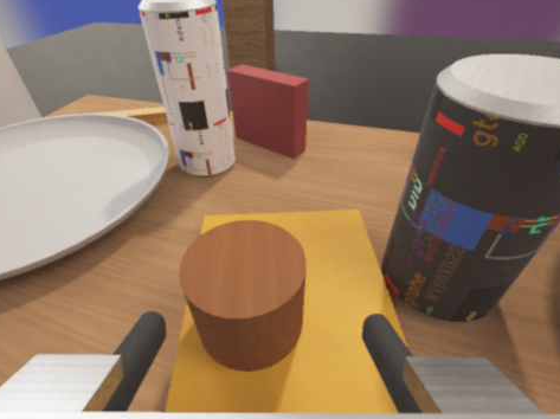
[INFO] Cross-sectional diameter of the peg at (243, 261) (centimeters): 5.5
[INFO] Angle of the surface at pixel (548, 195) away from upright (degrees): 0
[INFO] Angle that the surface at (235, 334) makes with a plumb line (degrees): 0
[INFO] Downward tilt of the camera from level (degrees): 40
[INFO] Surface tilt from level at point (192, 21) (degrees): 90
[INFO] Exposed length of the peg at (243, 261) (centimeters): 4.6
